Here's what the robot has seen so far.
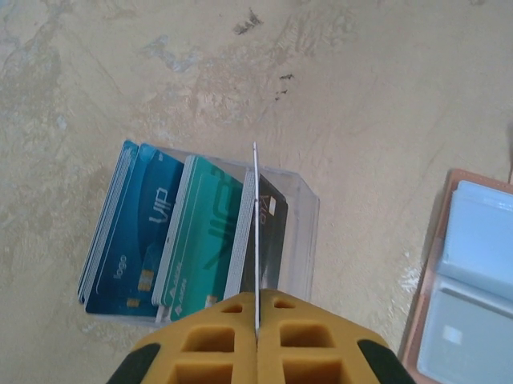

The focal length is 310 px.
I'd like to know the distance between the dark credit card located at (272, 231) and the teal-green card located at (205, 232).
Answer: Somewhere around 1.8 inches.
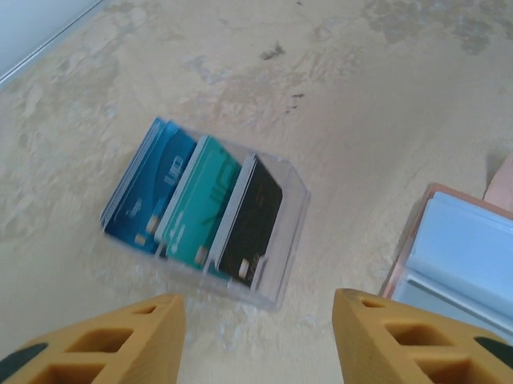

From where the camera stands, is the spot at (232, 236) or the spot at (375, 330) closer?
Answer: I'd say the spot at (375, 330).
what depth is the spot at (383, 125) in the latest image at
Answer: Looks like 12.0 inches.
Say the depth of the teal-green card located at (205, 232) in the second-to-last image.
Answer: The depth is 7.2 inches.
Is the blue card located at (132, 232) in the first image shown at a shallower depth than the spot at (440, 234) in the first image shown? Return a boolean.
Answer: true
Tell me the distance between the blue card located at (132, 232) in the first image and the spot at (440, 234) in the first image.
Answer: Estimated: 8.2 inches.
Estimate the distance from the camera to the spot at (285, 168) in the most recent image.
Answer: About 10.5 inches.
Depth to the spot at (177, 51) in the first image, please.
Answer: Roughly 11.8 inches from the viewpoint.
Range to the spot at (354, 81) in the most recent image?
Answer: About 13.2 inches.
